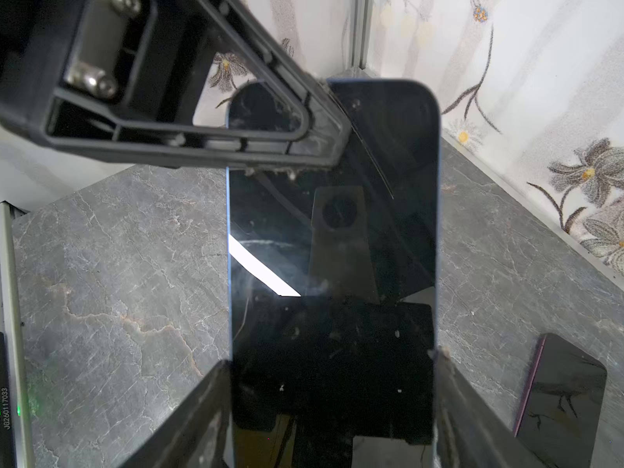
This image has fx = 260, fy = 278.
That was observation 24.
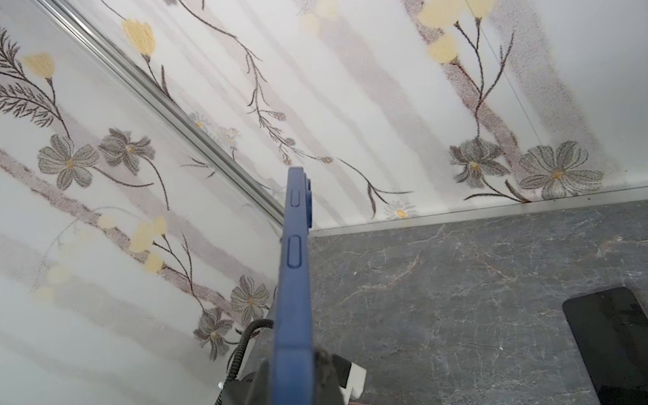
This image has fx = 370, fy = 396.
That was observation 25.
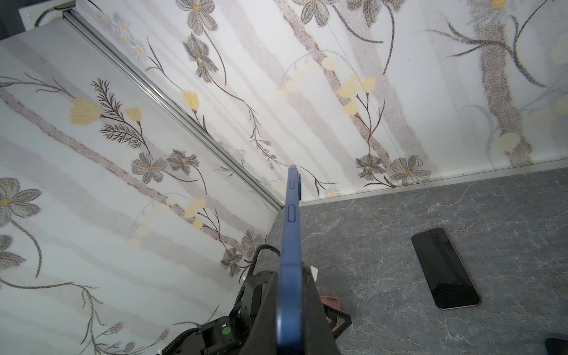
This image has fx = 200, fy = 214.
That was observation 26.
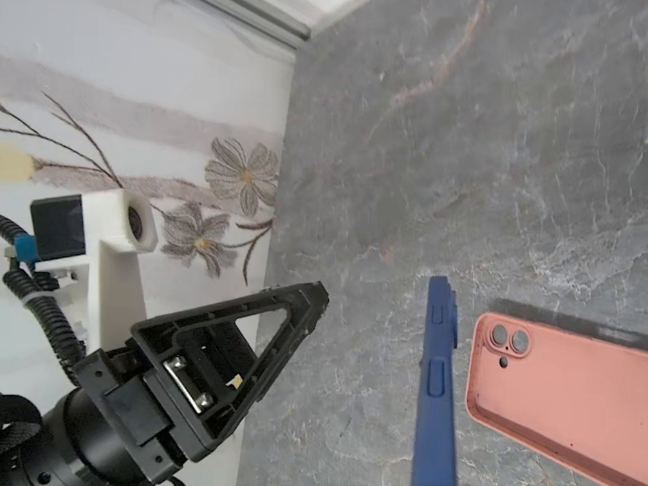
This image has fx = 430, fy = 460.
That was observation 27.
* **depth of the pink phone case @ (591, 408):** 220 mm.
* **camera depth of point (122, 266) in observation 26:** 583 mm.
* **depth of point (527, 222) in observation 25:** 582 mm.
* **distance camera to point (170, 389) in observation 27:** 227 mm.
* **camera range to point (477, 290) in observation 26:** 355 mm.
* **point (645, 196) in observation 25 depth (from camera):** 507 mm.
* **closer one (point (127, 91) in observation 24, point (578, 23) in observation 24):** Point (127, 91) in observation 24.
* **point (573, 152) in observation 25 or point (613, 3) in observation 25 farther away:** Point (573, 152) in observation 25.
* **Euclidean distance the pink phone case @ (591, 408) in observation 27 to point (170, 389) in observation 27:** 225 mm.
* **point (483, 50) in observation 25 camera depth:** 475 mm.
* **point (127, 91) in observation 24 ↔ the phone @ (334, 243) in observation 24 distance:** 80 mm.
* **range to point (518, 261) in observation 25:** 555 mm.
